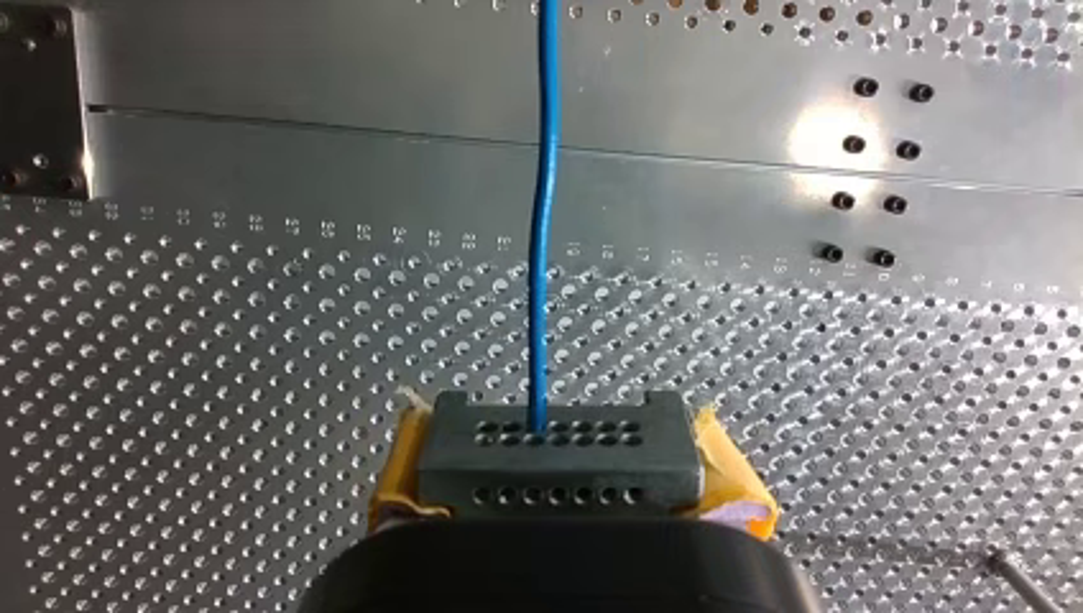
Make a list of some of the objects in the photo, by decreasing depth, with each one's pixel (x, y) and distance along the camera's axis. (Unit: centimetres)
black screw: [11, 180], 41.9 cm
dark metal plate: [42, 131], 41.4 cm
black screw: [920, 93], 41.0 cm

